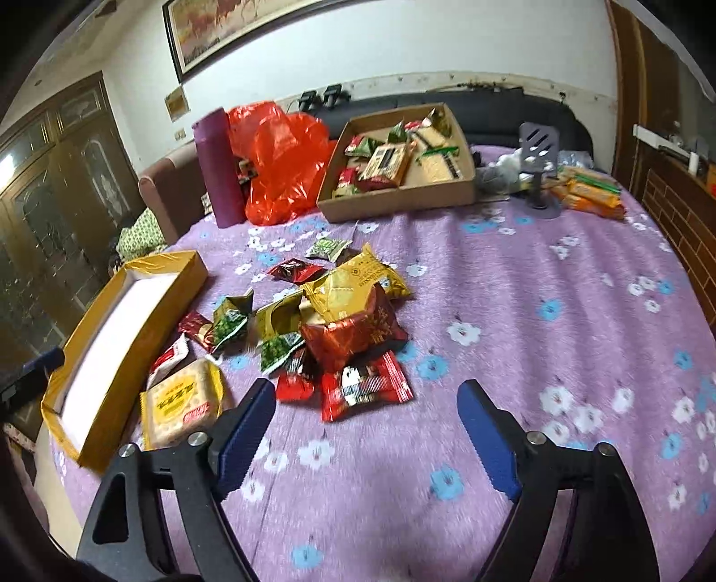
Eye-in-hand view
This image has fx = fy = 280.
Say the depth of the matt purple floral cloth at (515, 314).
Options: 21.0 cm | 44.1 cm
21.0 cm
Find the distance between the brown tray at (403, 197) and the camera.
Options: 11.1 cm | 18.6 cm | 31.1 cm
31.1 cm
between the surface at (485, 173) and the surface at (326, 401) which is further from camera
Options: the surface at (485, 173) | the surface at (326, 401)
the surface at (485, 173)
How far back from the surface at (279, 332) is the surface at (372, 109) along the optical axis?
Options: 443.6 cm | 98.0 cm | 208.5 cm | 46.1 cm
98.0 cm
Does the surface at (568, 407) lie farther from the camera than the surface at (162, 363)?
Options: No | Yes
No
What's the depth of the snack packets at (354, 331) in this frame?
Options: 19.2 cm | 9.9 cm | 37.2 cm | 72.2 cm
19.2 cm
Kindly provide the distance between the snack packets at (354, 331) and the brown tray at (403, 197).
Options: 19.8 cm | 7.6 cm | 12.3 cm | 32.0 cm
19.8 cm
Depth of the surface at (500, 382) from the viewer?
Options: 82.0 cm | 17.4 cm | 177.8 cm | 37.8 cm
17.4 cm
